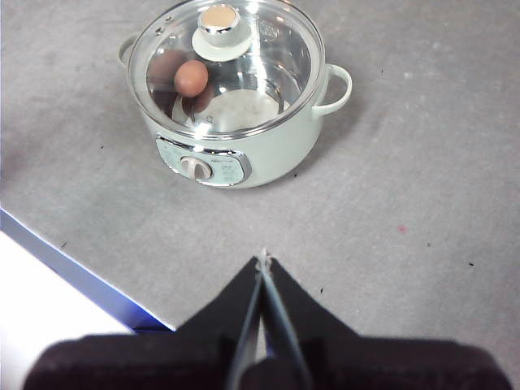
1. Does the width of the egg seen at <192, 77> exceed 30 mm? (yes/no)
Yes
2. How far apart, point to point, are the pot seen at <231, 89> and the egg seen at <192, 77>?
They're about 6.7 cm apart.
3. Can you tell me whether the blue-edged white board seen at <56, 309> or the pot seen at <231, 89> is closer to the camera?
the blue-edged white board
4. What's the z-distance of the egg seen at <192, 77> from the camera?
50.4 cm or so.
